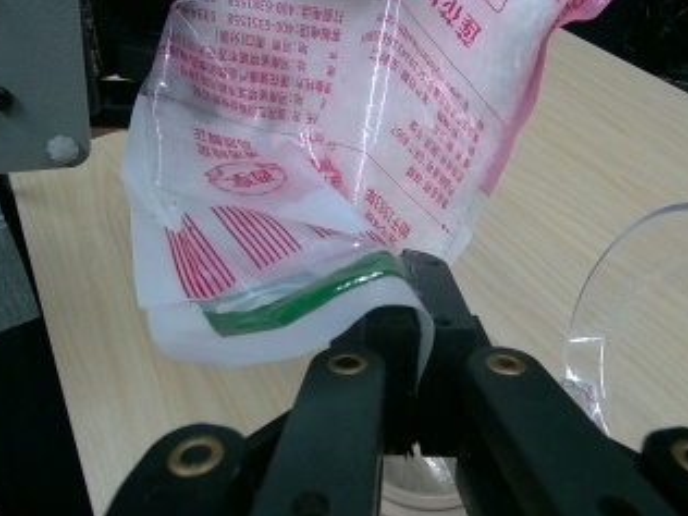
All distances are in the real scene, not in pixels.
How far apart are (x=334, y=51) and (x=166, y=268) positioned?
7.8 cm

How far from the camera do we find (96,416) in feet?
0.853

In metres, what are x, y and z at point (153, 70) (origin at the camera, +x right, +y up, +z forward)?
(-0.053, 0.052, 0.134)

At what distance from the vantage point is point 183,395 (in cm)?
26.7

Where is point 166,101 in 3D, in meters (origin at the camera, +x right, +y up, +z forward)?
(-0.046, 0.040, 0.123)

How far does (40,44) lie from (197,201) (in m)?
0.049

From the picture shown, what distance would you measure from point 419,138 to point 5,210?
0.375m

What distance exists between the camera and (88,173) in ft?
1.275

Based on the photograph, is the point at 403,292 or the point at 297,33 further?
the point at 297,33

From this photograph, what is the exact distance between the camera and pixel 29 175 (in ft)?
1.272

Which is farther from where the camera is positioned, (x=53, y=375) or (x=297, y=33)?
(x=53, y=375)

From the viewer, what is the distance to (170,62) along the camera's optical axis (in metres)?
0.133

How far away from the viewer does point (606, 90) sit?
0.468 m

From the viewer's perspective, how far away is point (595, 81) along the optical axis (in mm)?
479

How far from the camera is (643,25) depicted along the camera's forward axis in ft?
5.151

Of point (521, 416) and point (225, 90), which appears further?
point (225, 90)

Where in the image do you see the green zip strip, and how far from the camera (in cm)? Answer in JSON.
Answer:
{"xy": [301, 303], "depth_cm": 9.1}
